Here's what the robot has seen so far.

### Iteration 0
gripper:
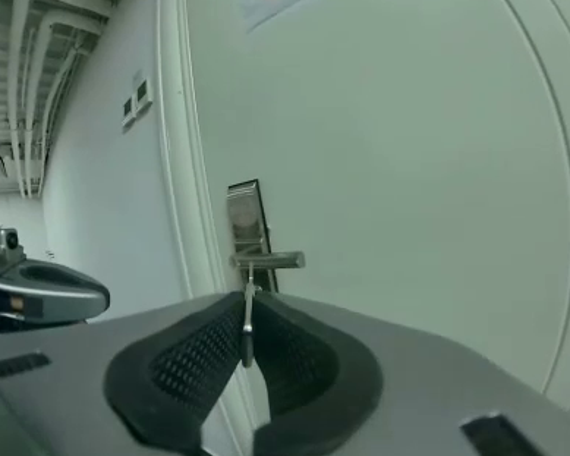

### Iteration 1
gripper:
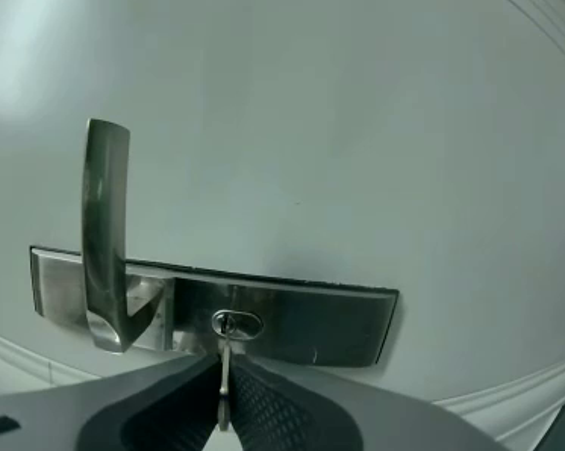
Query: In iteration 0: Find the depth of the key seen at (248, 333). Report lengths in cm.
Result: 11.0 cm
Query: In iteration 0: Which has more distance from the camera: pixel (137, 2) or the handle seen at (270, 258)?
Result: pixel (137, 2)
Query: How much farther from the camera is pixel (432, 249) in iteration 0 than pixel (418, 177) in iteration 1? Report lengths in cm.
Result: 8.1 cm
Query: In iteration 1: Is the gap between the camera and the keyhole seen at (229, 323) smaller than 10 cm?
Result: no
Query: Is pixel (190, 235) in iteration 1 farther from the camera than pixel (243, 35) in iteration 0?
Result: no
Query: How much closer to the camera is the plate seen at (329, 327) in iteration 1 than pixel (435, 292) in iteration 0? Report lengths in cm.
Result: 10.4 cm
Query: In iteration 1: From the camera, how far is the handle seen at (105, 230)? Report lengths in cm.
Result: 9.8 cm
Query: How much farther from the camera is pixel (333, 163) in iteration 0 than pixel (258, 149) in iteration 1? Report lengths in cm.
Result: 14.2 cm
